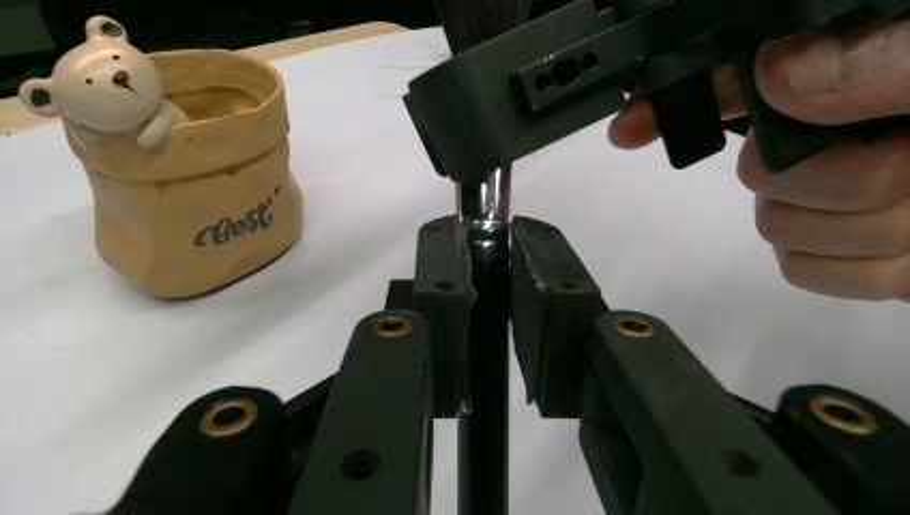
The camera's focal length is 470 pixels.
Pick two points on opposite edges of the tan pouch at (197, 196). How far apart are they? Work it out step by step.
Physical size ≈ 9.7 cm
Opposite edges: (159, 54), (222, 284)
Size in pixels = √((222 − 159)² + (284 − 54)²) = 238 px
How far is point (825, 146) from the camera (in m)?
0.105
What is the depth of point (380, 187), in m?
0.273
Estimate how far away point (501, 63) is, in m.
0.086
